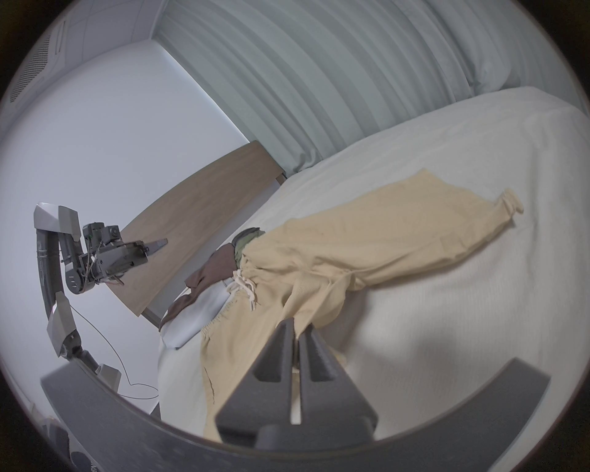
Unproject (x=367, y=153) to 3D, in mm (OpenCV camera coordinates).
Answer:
(297, -340, 574)

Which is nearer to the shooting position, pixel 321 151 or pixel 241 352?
pixel 241 352

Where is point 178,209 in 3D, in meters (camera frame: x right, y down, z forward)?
(-0.708, -0.169, 0.826)

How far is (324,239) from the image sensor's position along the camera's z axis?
264 millimetres

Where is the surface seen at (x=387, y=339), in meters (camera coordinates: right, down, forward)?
(0.077, 0.085, 0.106)

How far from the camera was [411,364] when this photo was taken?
0.082m

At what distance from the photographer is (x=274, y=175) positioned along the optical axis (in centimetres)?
131.6

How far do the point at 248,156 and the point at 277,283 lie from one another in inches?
48.39

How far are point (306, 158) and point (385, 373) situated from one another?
4.388ft

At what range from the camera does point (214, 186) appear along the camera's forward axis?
0.990 meters

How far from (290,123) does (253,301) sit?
1.253m

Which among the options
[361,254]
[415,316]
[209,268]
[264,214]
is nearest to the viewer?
[415,316]

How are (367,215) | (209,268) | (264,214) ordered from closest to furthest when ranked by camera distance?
1. (367,215)
2. (209,268)
3. (264,214)

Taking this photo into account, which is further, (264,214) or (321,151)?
(321,151)

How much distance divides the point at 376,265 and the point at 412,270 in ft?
0.114

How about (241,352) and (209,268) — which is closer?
(241,352)

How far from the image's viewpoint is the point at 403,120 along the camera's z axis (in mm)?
691

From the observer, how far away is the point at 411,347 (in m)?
0.089

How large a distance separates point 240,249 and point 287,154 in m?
1.021

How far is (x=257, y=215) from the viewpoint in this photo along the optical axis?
0.881m

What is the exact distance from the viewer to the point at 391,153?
1.386ft

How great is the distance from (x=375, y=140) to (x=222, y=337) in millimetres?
968

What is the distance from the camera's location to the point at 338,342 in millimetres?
135
